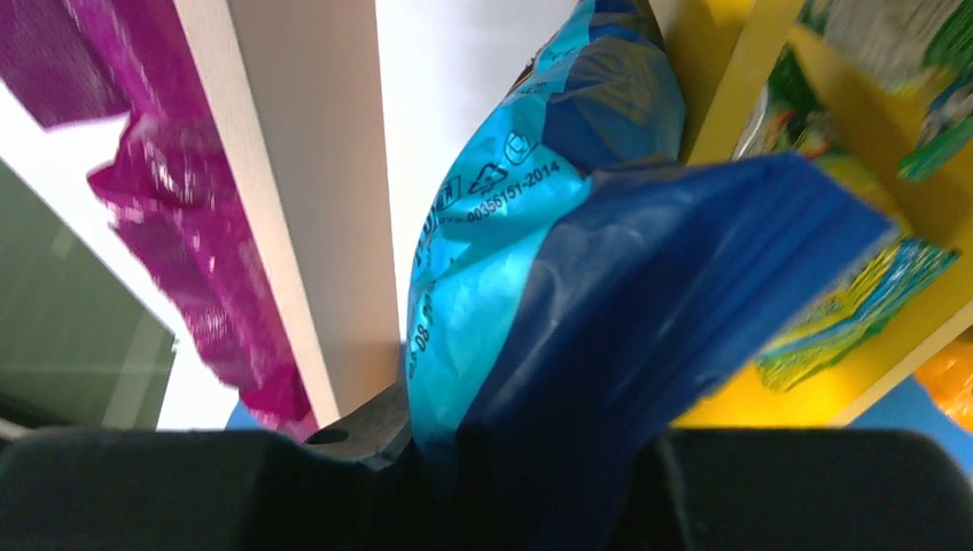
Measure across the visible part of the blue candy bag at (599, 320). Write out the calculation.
Actual size ≈ 5.0 cm
Opposite edges: (445, 180), (691, 403)
Apparent size = √((691 - 445)² + (403 - 180)²) = 332 px
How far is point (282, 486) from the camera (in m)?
0.038
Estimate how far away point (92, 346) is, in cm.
218.2
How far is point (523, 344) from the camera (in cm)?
6.4
